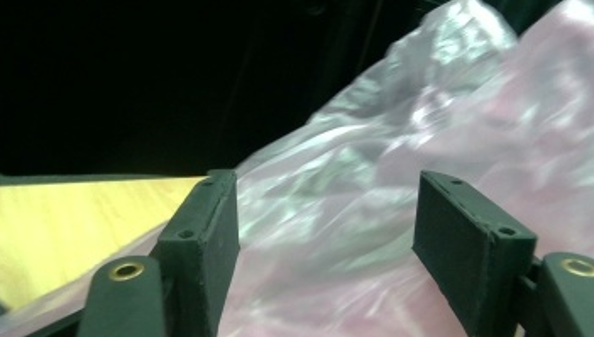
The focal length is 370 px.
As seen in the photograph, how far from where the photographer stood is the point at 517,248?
7.0 cm

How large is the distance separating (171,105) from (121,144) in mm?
205

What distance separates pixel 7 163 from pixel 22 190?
0.718 meters

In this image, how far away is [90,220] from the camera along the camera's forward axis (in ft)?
1.546

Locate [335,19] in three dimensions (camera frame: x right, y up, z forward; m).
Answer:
(0.140, 0.536, 1.328)

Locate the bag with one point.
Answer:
(379, 249)

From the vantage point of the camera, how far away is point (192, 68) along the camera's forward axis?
1181 millimetres

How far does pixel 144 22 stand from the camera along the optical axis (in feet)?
3.443

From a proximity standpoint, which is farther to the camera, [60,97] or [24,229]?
[60,97]

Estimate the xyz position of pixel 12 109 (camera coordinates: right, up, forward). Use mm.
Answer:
(-764, 159, 983)

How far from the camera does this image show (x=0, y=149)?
101.0cm

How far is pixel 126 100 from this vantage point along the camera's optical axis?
1128mm

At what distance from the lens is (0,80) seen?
940mm

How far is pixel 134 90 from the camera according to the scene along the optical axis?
3.696ft

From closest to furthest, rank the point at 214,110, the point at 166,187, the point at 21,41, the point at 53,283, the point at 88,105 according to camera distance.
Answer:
the point at 53,283 < the point at 166,187 < the point at 21,41 < the point at 88,105 < the point at 214,110

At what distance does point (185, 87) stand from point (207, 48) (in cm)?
14.4

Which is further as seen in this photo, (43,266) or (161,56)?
(161,56)

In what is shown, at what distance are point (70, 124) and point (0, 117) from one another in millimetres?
160
